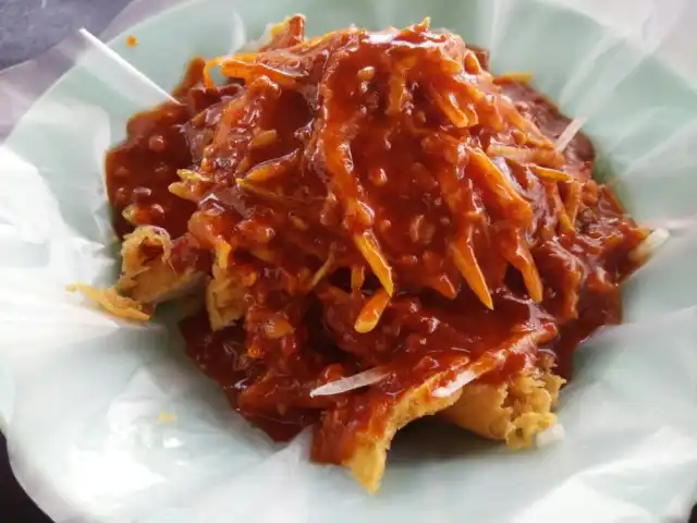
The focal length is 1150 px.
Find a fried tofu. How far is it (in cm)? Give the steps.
Location: (377, 429)
Opposite edges: (317, 460), (461, 391)
Span in the image = sqrt((461 - 317)^2 + (460 - 391)^2) = 160 px
True span: about 4.4 cm
Depth = focal length * true span / span in the image = 1150 * 4.4 / 160 = 31.6 cm
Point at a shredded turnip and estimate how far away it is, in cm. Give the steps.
Location: (351, 382)
Opposite edges: (309, 394), (389, 373)
Span in the image = sqrt((389 - 309)^2 + (394 - 373)^2) = 83 px
True span: about 2.3 cm
Depth = focal length * true span / span in the image = 1150 * 2.3 / 83 = 31.9 cm
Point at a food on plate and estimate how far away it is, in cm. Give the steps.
Location: (370, 238)
Opposite edges: (109, 168), (619, 303)
Span in the image = sqrt((619 - 109)^2 + (303 - 168)^2) = 528 px
True span: about 15.2 cm
Depth = focal length * true span / span in the image = 1150 * 15.2 / 528 = 33.1 cm
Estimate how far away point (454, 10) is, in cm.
43.1
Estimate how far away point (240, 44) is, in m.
0.419
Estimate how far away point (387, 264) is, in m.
0.324
